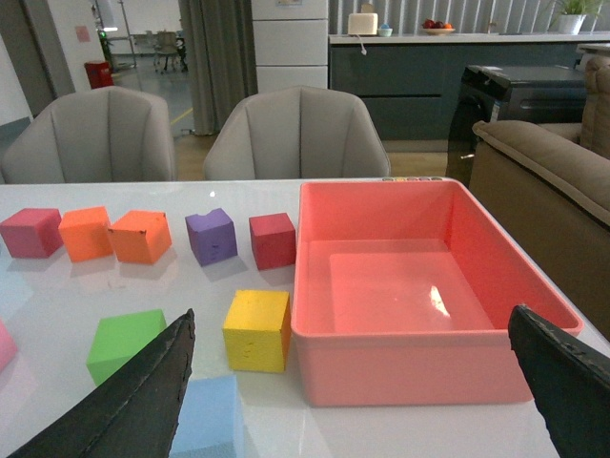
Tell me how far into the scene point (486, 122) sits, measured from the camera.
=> 182.5 centimeters.
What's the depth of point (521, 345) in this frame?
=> 9.4 centimeters.
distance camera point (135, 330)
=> 37.1 centimeters.
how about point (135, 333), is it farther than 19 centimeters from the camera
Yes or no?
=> Yes.
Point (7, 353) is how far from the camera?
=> 41.7 centimeters.
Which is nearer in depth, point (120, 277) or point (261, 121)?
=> Point (120, 277).
